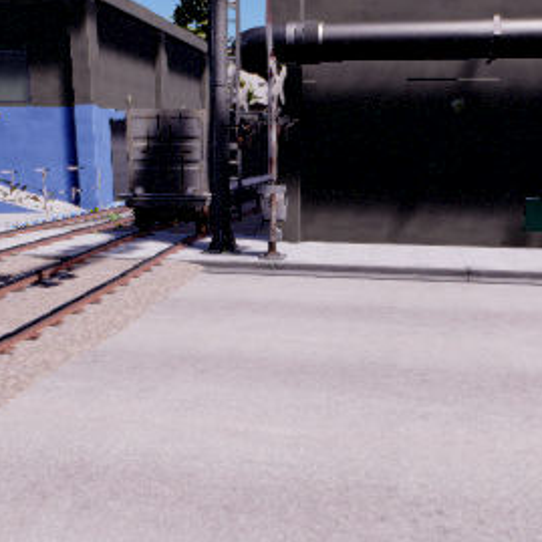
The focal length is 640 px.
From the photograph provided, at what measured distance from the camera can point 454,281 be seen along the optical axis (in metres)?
15.9

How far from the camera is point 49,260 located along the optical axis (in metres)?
18.2

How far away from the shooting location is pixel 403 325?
12.0 m

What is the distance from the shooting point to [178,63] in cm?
4590

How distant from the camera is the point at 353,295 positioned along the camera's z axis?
14508 millimetres

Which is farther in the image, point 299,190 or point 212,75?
point 299,190

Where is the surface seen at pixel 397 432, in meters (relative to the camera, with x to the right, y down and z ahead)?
(1.49, 1.90, 7.42)

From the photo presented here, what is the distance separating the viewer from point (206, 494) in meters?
6.07

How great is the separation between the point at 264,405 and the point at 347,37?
512 inches

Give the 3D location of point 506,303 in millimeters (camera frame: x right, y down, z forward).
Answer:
(5081, 722, 13744)

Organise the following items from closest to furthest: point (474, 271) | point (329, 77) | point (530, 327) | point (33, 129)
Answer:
point (530, 327), point (474, 271), point (329, 77), point (33, 129)

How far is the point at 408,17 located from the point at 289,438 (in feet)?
50.9

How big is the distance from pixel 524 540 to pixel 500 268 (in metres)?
11.6

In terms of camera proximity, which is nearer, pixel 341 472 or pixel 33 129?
pixel 341 472

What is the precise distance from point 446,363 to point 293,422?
3.25 metres

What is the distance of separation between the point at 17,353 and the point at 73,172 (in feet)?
82.6

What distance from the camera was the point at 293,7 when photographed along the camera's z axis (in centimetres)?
1944

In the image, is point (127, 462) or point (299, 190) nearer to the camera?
point (127, 462)

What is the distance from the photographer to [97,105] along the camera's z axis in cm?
3267

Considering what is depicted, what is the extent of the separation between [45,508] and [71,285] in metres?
9.46

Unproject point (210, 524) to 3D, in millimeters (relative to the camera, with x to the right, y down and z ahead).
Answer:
(-527, 2241, 5570)

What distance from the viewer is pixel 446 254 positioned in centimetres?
1843

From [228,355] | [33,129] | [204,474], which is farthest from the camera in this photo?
[33,129]
